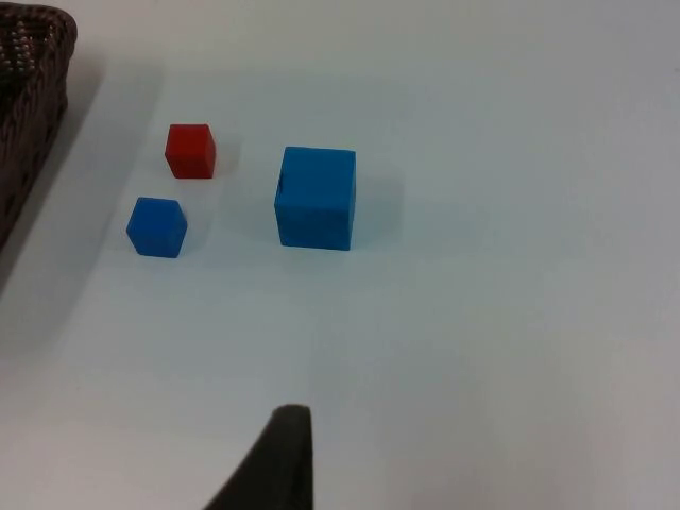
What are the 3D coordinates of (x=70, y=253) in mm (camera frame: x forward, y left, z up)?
(452, 186, 14)

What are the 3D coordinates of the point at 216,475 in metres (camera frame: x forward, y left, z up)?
(0.353, 0.066, -0.110)

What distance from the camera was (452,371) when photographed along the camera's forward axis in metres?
0.391

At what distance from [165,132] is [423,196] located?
216 mm

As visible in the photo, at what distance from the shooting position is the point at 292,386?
0.386 metres

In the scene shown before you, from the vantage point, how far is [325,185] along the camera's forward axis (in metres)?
0.421

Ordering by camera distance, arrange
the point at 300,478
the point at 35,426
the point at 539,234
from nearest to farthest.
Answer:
the point at 300,478 → the point at 35,426 → the point at 539,234

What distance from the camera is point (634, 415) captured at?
1.214ft

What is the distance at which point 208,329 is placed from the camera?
16.24 inches

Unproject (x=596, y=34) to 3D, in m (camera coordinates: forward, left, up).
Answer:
(0.601, -0.237, 0.220)

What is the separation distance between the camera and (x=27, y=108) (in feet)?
1.427

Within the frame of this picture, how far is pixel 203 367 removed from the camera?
396 mm

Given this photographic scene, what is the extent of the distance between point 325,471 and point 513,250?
7.97 inches

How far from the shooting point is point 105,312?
1.385 ft

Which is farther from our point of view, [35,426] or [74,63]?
[74,63]

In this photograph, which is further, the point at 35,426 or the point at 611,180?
the point at 611,180

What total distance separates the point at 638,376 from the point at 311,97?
0.334 meters

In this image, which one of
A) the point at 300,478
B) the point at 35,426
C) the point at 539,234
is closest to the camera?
the point at 300,478

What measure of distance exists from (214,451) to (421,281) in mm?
172

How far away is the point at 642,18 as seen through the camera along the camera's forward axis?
2.026ft

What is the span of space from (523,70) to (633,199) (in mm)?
164

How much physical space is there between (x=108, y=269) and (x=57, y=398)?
0.321 ft

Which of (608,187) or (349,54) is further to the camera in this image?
(349,54)
